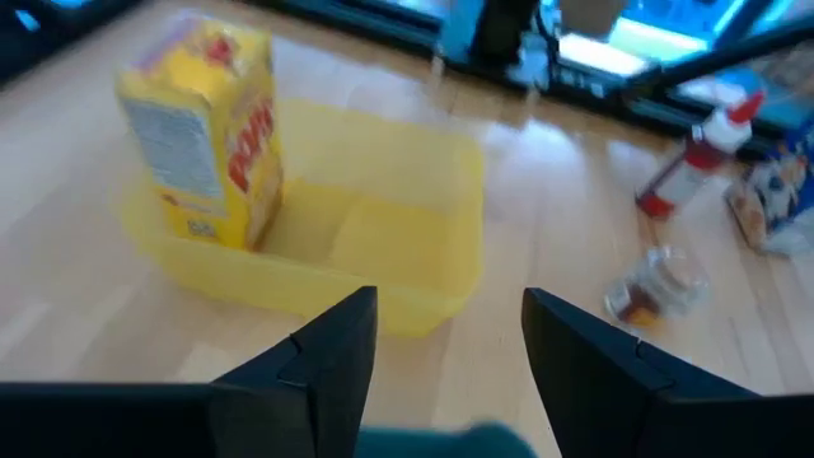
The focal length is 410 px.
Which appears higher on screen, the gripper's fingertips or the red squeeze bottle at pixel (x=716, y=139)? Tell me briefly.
In the image, the red squeeze bottle at pixel (x=716, y=139) appears higher than the gripper's fingertips.
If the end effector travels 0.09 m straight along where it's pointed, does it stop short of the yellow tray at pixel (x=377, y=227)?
Yes.
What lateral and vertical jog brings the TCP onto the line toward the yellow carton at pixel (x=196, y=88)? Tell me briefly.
Shift 0.099 m left and 0.054 m up.
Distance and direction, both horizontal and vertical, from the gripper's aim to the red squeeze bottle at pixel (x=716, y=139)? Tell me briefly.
Roughly 0.218 m right and 0.017 m up.
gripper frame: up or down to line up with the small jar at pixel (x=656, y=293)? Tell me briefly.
Move down.
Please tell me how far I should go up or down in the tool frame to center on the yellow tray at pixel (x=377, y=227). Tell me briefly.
The gripper should go 0.044 m down.
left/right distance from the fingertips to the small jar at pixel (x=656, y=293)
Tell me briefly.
That's 0.145 m right.
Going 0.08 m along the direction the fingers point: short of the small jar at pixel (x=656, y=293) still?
Yes.
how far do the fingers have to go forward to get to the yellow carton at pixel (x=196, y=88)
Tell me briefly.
Close to 0.082 m.
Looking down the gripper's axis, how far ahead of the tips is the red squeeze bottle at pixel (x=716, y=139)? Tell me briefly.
It's 0.214 m.
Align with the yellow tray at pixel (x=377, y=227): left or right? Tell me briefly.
Left.
